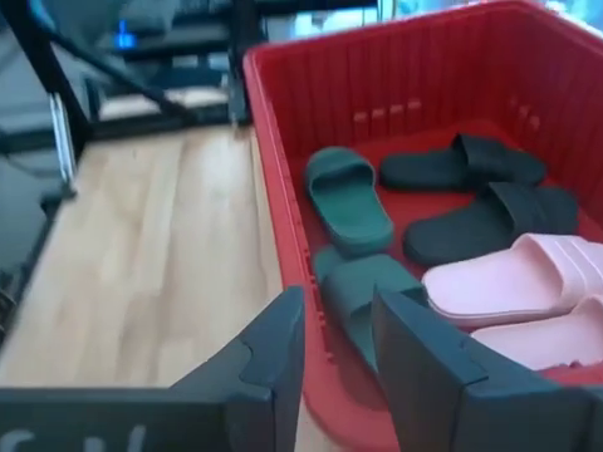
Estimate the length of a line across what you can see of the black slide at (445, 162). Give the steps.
Real size: about 23.0 cm
Edge pixels: (382, 162), (542, 162)
Size in pixels = 542 - 382 = 160 px
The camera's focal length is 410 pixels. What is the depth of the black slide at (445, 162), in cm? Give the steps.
Depth = focal length * real size / size in pixels = 410 * 23.0 / 160 = 58.9 cm
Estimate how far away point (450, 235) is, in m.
0.523
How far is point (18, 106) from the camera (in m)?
2.867
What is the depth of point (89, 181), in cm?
74.6
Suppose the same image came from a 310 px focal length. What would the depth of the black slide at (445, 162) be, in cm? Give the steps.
Depth = focal length * real size / size in pixels = 310 * 23.0 / 160 = 44.6 cm
